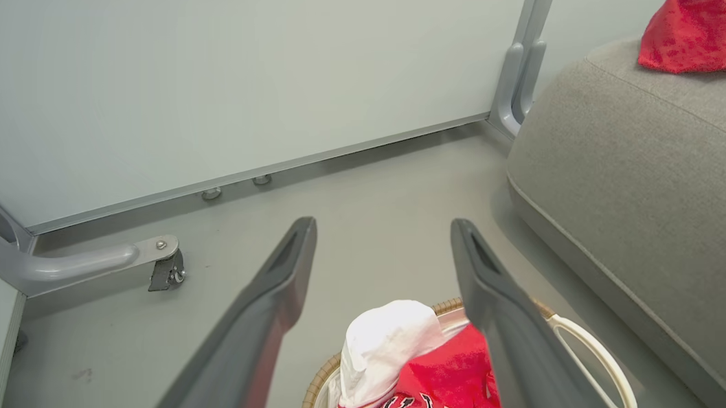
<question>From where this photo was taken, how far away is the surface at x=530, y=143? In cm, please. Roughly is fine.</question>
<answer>51</answer>
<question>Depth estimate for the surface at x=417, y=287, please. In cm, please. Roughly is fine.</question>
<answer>56</answer>
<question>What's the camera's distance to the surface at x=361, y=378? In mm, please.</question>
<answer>329</answer>
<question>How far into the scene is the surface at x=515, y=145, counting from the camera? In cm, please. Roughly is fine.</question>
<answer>56</answer>
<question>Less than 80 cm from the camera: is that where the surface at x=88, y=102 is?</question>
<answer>yes</answer>
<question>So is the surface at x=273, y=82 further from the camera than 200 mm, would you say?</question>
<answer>yes</answer>
